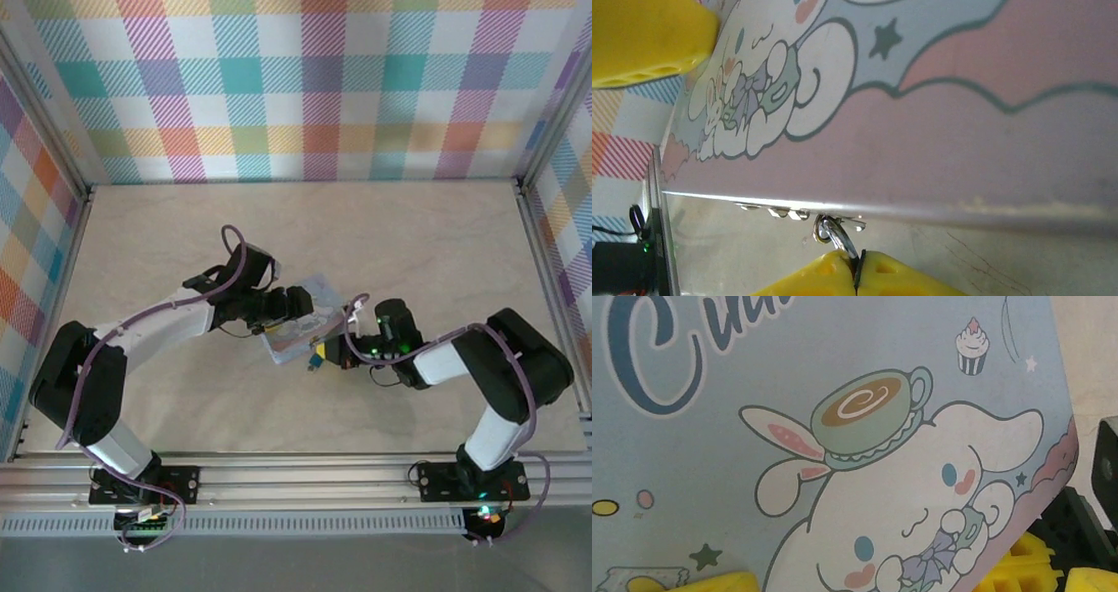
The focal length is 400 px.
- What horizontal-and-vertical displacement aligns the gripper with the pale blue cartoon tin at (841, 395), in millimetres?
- left by 19 mm, up by 34 mm
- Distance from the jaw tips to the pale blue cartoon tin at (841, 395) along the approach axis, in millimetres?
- roughly 39 mm
